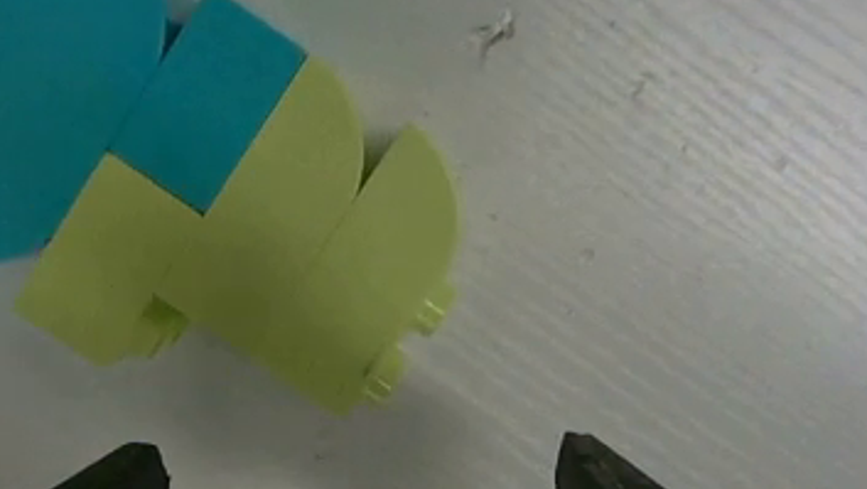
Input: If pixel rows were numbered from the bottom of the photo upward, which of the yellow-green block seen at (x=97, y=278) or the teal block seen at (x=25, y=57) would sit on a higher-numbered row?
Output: the teal block
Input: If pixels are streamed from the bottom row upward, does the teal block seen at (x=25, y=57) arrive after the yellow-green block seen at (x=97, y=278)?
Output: yes
